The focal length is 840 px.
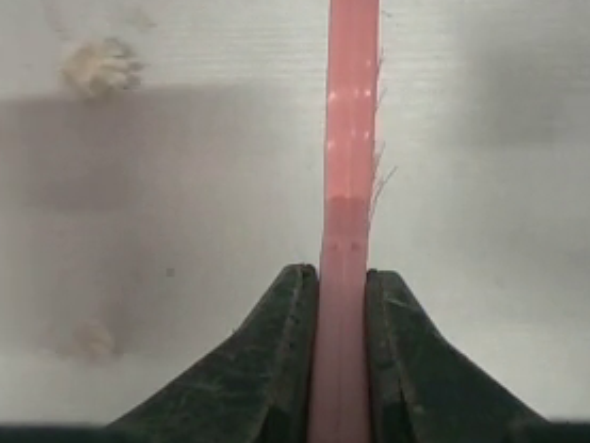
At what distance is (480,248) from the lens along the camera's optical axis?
37.9 cm

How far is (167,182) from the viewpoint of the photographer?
429 millimetres

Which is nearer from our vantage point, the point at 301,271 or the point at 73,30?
the point at 301,271

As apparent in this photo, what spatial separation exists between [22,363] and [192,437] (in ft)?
1.384

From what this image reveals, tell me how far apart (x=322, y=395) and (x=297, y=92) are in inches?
11.50

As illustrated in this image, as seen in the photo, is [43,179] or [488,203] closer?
[488,203]

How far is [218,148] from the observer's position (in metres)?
0.417

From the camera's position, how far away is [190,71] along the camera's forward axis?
418 millimetres

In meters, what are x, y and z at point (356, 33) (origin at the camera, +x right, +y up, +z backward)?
(0.012, 0.037, -0.161)

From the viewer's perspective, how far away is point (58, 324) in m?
0.460

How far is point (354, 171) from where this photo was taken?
0.498ft

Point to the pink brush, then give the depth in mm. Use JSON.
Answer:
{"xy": [354, 96], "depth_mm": 157}

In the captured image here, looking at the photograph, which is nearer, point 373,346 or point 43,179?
point 373,346

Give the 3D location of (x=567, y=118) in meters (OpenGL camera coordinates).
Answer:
(0.120, 0.045, -0.359)

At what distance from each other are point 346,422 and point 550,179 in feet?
0.890

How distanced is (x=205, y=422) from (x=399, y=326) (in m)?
0.037

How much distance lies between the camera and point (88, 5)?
0.433 metres

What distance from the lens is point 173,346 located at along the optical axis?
43.8cm
